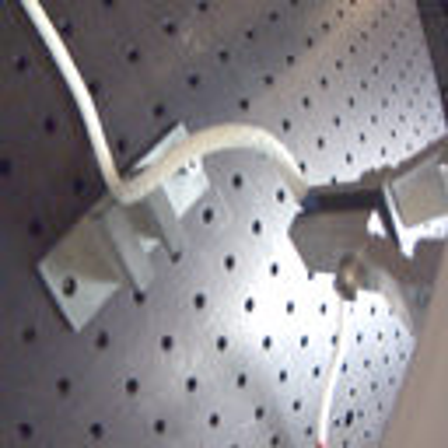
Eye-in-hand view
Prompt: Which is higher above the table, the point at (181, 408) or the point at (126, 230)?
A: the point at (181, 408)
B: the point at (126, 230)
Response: B

